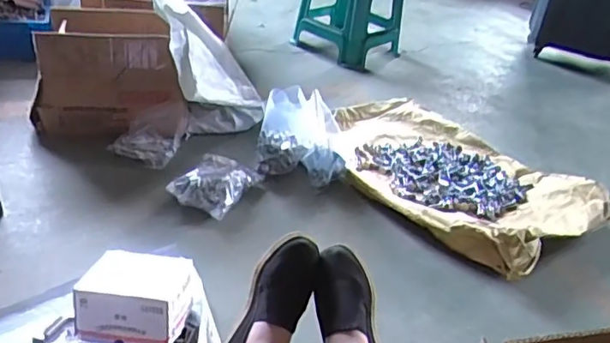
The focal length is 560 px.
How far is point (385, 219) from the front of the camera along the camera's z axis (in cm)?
124.8

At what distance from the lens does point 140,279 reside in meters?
0.873

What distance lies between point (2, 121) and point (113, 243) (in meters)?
0.576

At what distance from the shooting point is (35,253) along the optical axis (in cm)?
102.9

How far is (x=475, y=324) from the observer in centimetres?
102.9

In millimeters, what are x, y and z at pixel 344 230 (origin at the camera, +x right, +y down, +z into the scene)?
(87, 127, 1206)

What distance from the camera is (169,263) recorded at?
3.099 feet

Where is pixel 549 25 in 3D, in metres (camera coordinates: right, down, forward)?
(0.976, -0.583, 2.216)

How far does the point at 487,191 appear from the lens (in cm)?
136.6

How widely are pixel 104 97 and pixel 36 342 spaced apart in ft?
2.205

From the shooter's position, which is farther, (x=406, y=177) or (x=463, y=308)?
(x=406, y=177)

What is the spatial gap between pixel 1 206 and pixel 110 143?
0.315 meters

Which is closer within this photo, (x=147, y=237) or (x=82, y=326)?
(x=82, y=326)

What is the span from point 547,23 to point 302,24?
98.0cm

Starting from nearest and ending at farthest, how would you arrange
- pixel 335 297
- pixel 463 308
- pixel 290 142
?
1. pixel 335 297
2. pixel 463 308
3. pixel 290 142

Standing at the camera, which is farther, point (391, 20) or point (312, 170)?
point (391, 20)

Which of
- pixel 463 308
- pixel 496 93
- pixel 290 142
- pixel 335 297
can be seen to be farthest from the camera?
pixel 496 93

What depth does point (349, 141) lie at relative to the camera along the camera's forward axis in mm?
1561

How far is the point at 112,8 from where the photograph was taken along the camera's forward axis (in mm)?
1534

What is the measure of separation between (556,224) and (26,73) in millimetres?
1474

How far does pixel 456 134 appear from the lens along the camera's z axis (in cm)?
161.5

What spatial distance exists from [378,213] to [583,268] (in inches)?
16.99

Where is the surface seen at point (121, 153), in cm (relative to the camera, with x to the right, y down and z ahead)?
(-45.1, -4.3, 136.3)
